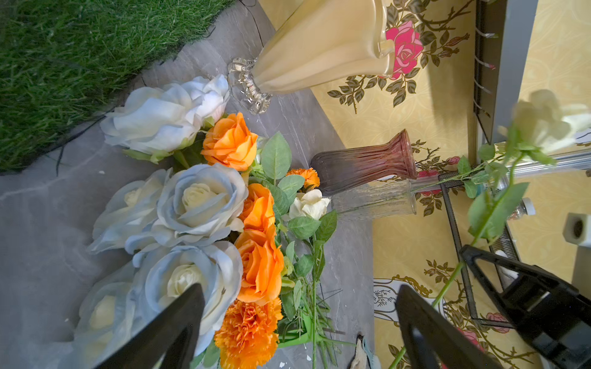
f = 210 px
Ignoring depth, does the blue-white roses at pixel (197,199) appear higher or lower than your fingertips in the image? higher
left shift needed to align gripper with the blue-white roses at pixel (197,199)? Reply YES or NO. YES
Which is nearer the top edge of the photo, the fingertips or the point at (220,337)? the fingertips
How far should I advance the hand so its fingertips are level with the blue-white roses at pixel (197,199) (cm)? 8.4 centimetres
